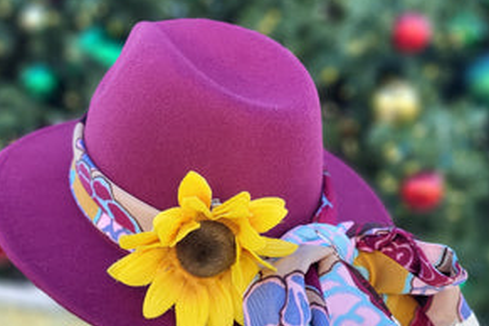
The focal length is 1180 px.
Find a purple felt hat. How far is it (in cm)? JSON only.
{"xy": [150, 157], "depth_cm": 94.9}
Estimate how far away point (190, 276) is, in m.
0.92
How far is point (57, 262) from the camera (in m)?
0.95
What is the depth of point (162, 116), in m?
0.94
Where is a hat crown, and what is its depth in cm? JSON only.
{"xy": [209, 116], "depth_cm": 92.8}
